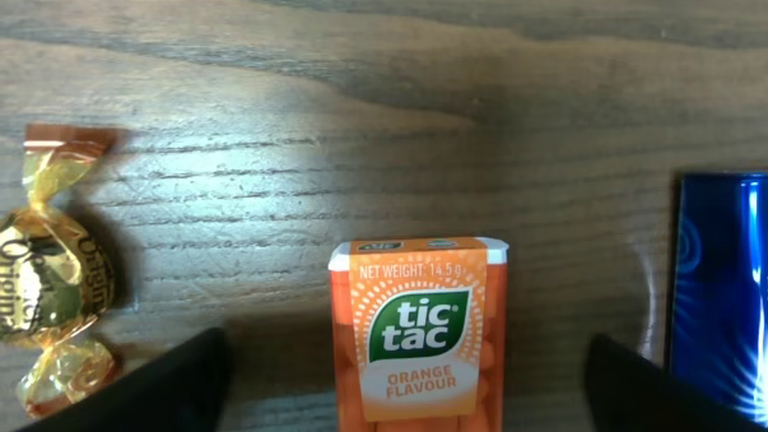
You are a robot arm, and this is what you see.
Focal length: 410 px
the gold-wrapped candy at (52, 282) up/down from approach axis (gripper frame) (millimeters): up by 25
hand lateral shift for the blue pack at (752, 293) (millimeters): right by 76
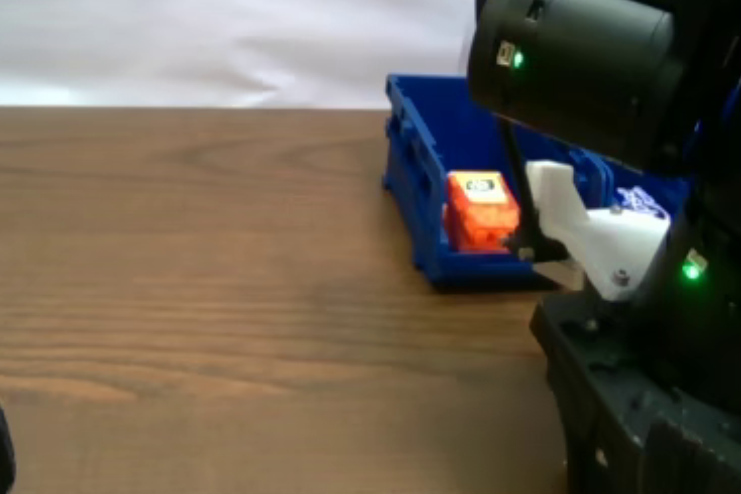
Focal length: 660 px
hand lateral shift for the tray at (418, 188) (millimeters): right by 47
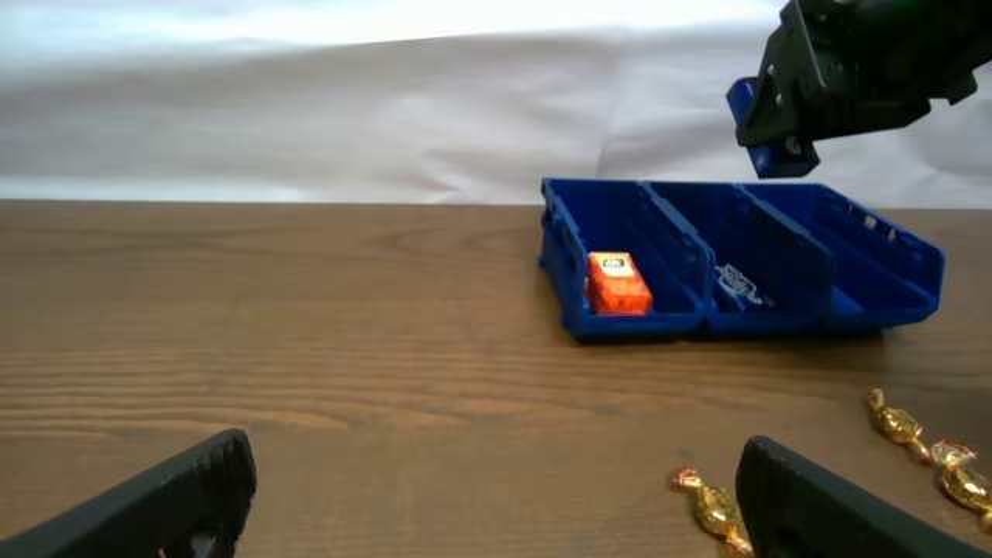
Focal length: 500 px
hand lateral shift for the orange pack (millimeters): right by 84
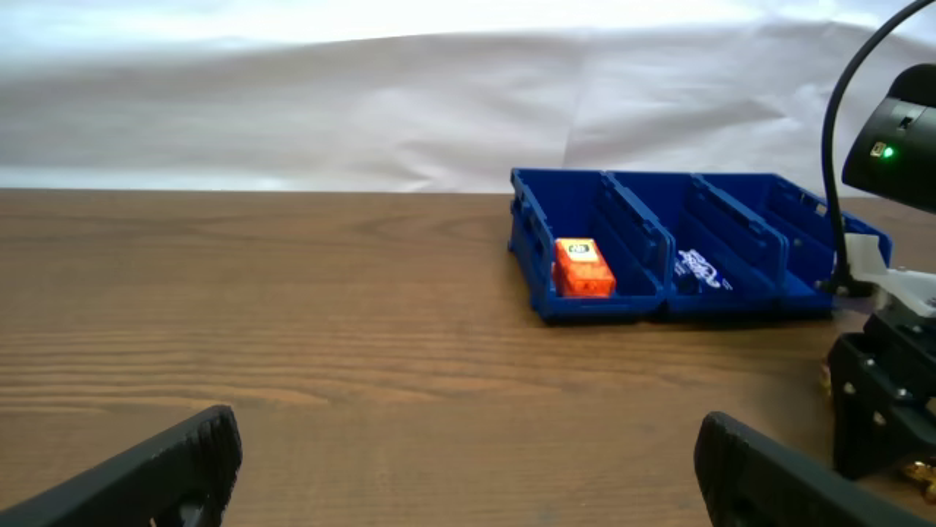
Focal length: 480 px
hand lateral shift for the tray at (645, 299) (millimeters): right by 136
